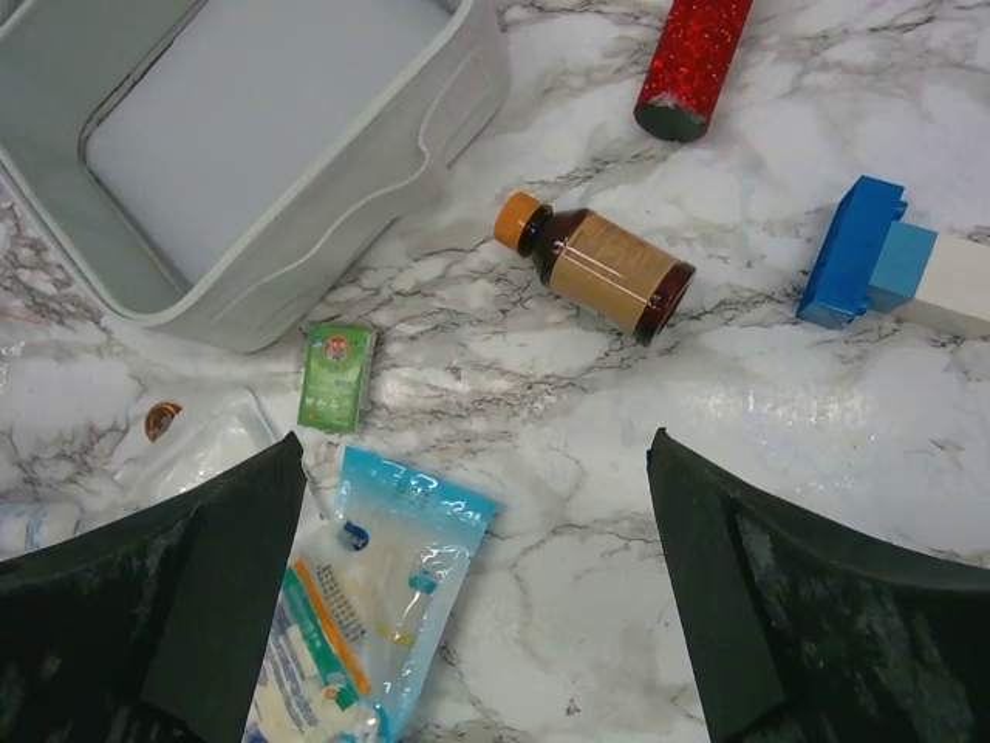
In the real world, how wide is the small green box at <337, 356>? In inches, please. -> It's about 1.5 inches across.
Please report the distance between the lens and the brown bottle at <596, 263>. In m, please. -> Depth: 0.285 meters.
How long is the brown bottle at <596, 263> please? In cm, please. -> About 9.9 centimeters, I think.
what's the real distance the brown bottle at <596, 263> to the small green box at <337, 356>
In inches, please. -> Roughly 6.0 inches.
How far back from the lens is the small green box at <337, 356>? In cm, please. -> The depth is 33.9 centimeters.
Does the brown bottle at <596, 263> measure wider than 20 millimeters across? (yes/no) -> Yes.
